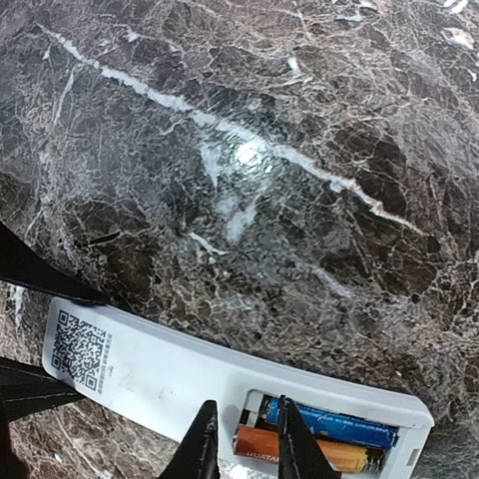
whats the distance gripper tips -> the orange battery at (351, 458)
Roughly 0.039 metres.

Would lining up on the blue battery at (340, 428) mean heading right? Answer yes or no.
Yes.

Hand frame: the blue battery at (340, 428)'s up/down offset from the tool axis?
Down: 0.006 metres.

